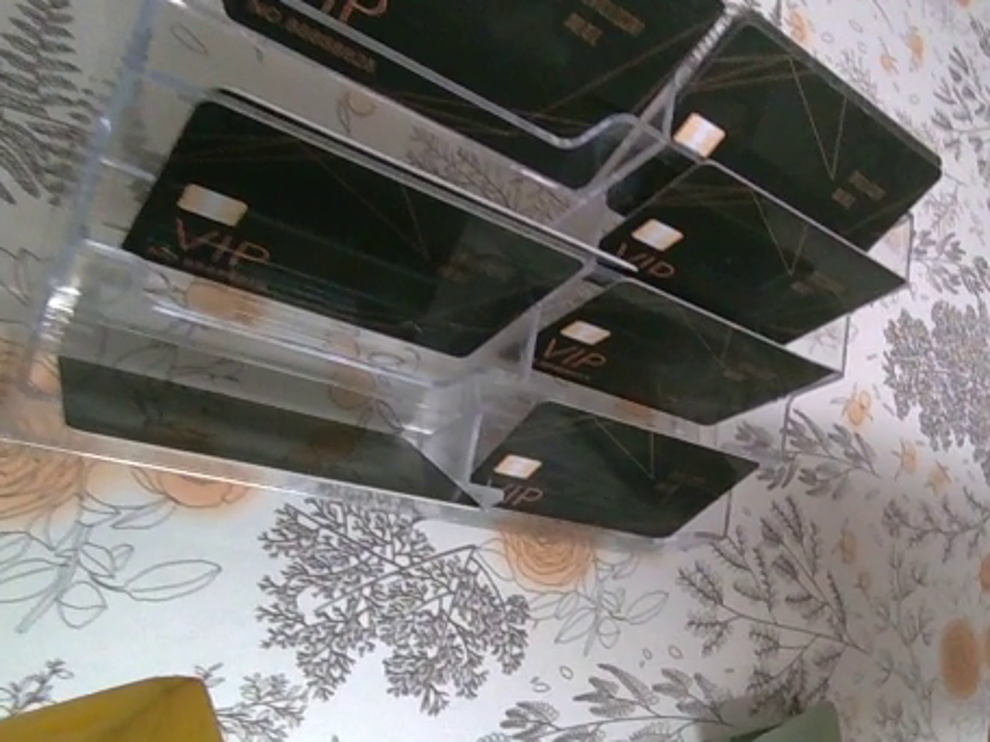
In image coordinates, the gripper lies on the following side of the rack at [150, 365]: right.
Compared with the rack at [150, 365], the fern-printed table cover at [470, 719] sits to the right in the photo.
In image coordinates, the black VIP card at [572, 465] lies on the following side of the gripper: left.
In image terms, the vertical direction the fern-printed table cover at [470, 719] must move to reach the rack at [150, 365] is up.
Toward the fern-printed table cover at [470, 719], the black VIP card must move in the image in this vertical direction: down.
